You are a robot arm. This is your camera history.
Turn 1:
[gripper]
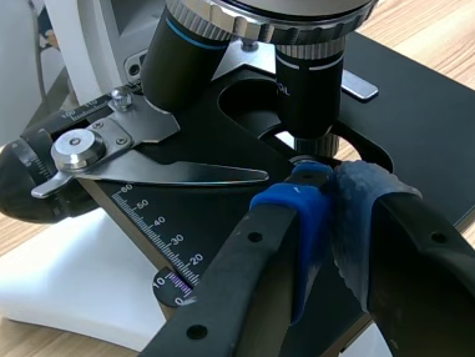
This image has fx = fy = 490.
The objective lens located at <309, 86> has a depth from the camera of 15.3 centimetres.
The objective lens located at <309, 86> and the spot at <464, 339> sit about 9.7 centimetres from each other.
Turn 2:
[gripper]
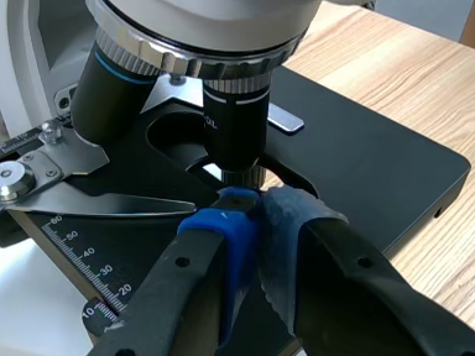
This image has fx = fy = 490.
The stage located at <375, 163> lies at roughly 18.7 centimetres from the camera.
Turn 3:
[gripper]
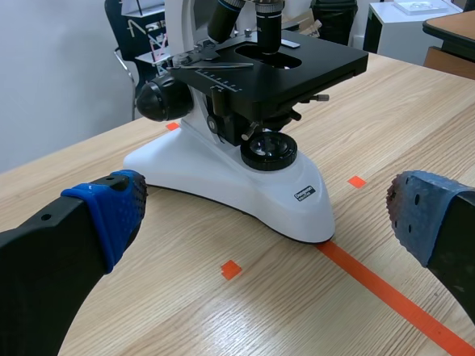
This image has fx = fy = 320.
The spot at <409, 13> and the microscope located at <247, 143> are 186.5 centimetres apart.
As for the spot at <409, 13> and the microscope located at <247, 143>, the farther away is the spot at <409, 13>.
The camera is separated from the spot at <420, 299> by 29.4 centimetres.
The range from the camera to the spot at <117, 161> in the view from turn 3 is 51.4 centimetres.
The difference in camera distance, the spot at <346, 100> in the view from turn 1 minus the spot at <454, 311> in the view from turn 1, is 11.8 centimetres.
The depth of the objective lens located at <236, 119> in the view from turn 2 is 15.6 centimetres.
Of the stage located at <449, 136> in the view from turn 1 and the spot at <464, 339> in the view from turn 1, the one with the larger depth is the stage located at <449, 136> in the view from turn 1.
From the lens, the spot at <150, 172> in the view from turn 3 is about 42.3 centimetres away.
